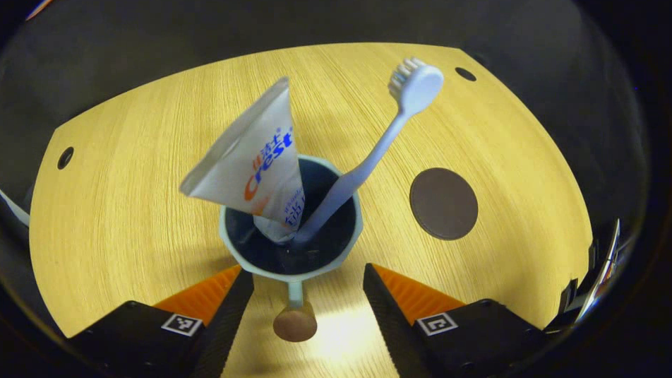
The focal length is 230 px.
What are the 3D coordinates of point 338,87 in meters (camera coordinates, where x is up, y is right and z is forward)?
(0.181, 0.008, 0.327)

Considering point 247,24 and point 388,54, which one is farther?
point 388,54

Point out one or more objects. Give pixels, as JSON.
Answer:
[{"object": "cup", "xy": [350, 243]}, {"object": "toothpaste", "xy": [251, 169]}]

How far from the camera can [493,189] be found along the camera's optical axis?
28.7 cm

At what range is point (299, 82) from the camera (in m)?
0.328

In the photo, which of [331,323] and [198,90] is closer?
[331,323]

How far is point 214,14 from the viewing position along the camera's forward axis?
21.3cm

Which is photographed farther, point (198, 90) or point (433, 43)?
point (433, 43)

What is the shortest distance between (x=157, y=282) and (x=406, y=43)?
70.4 centimetres

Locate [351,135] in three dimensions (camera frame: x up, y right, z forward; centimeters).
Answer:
(7.9, 2.1, 28.7)

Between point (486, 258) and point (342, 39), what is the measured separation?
1.684ft

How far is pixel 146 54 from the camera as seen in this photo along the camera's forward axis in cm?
21.5

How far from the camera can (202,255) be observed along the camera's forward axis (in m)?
0.199

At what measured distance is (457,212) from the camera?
0.839ft

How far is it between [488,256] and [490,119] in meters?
0.301

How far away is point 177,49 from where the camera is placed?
243mm

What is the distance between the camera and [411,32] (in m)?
0.390

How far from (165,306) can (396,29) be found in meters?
0.604
